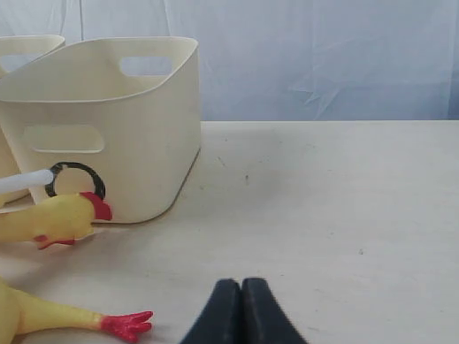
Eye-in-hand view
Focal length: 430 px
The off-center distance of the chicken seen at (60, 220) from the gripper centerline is 16.4 centimetres to the left.
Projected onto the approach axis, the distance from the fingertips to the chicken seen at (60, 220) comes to 27.4 centimetres.
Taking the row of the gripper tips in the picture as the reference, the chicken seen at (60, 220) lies above it.
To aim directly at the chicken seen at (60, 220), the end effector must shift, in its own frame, down.
